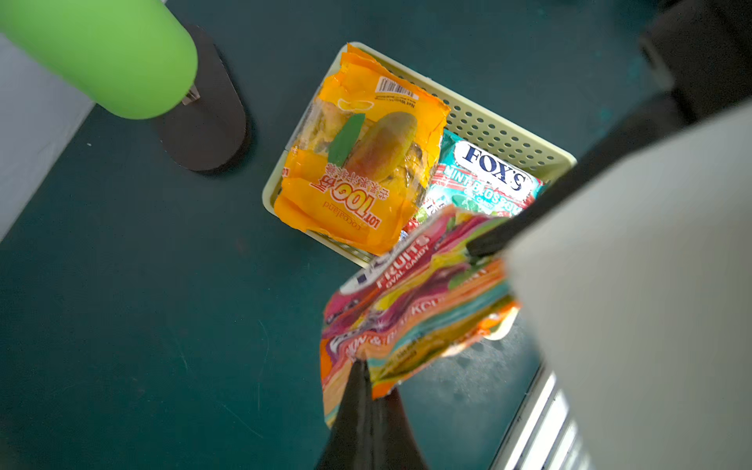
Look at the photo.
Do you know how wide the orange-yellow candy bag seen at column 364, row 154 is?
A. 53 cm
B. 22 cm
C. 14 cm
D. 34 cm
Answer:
C.
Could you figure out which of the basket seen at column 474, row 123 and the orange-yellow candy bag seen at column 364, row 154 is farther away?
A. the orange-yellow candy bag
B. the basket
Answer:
B.
